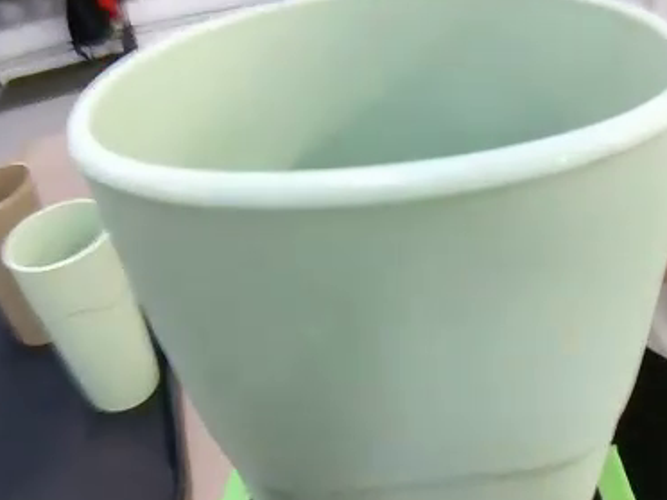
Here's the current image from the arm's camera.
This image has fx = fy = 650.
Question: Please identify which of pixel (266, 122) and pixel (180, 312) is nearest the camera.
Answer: Pixel (180, 312)

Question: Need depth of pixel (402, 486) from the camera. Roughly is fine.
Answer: ~8 cm

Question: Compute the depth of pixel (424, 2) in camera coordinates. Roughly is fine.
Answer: ~10 cm

